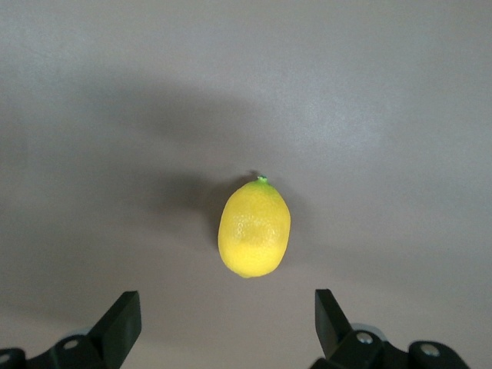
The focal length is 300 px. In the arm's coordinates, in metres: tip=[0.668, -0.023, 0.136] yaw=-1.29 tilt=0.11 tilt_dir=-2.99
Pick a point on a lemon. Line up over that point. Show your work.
Lemon: pixel (255, 221)
Going straight down, the gripper lands at: (235, 236)
Gap right in the picture: about 0.016 m
Gap up in the picture: about 0.013 m
Picture right, in the arm's axes = (cos(yaw), sin(yaw)) = (cos(-1.29), sin(-1.29)) = (0.277, -0.961)
Picture up, in the arm's axes = (-sin(yaw), cos(yaw)) = (0.961, 0.277)
Move = gap right * picture right + gap up * picture up = 0.016 * (0.277, -0.961) + 0.013 * (0.961, 0.277) = (0.017, -0.012) m
Target = tip + move = (0.668, -0.023) + (0.017, -0.012) = (0.685, -0.035) m
Length of the move = sqrt(0.017^2 + (-0.012)^2) = 0.021 m
Lined up to begin with (within 0.02 m)? 0.021 >= 0.02, so no
